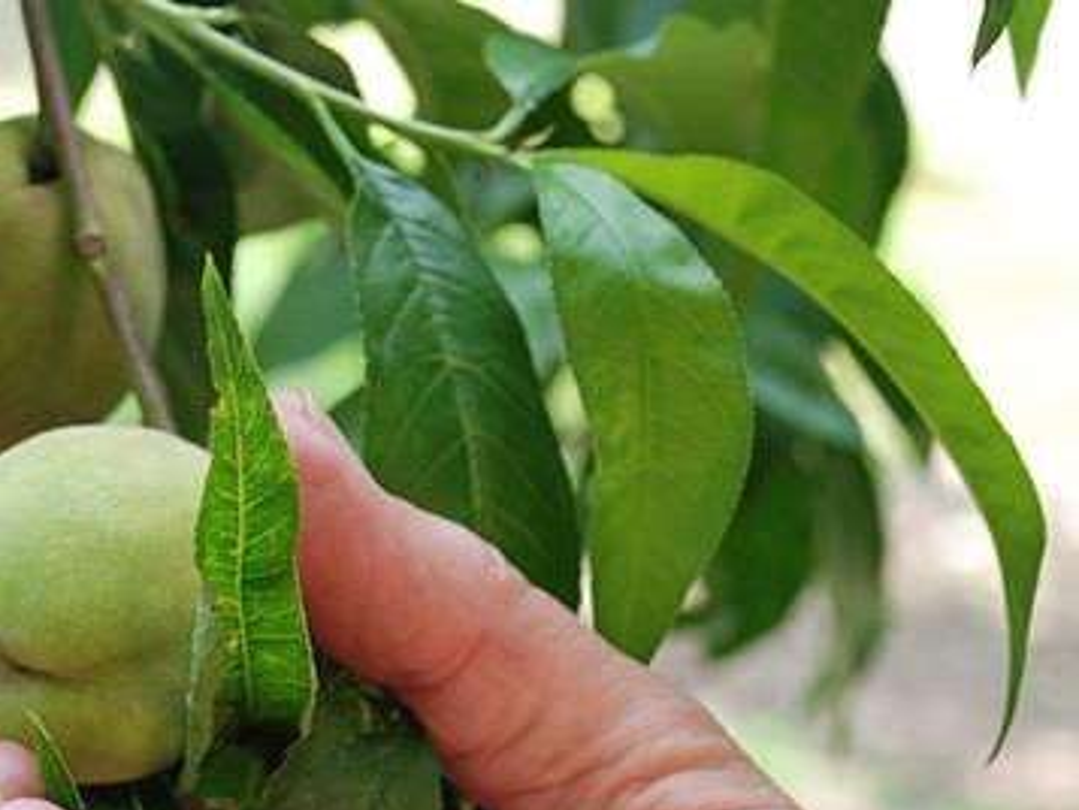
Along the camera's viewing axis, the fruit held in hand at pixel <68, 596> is 19.5 inches out.
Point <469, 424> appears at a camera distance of 21.2 inches.
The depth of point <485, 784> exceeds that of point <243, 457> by 3.8 inches.
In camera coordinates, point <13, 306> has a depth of 22.4 inches.
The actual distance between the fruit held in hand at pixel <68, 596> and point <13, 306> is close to 3.3 inches.
